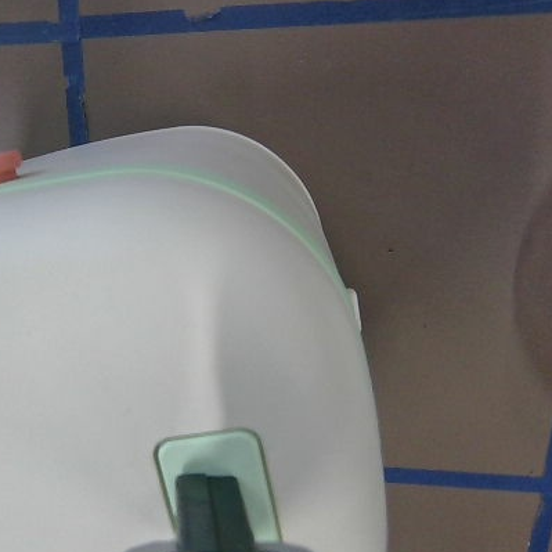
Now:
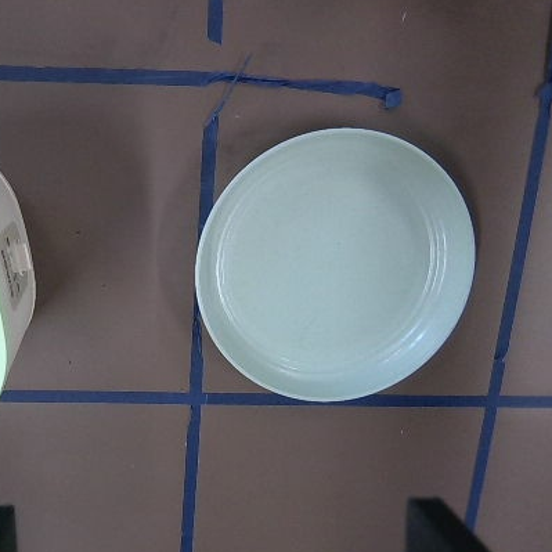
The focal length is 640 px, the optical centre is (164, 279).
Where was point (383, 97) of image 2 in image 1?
out of view
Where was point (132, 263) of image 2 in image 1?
[472, 294]
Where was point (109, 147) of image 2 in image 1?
[453, 120]
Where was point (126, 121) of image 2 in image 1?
[484, 76]
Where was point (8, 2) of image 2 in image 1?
out of view
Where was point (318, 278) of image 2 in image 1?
out of view
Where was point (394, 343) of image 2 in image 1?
out of view
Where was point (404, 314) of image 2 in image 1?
out of view
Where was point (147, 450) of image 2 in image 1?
[469, 548]
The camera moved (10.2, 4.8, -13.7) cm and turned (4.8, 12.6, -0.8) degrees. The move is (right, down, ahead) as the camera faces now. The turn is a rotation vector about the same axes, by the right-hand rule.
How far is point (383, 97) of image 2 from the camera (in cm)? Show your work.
In image 1: out of view, so can't triangulate
Depth ≈ 44.7 cm
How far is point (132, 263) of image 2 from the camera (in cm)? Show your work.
In image 1: (472, 294)
Lens distortion: small
Corrected for the turn = (472, 294) rotated by (-4.8, -12.6, 0.8) degrees = (313, 348)
Shift in x = 313 - 132 = 181 px
Pixels from centre = 313 - 164 = 149 px
Depth = (focal length · move right - pixels from centre · move ahead) / shift = (640 · 10.2 - 149 · (-13.7)) / 181 = (6528 - (-2041.3)) / 181 = 8569.3 / 181 = 47.3 cm
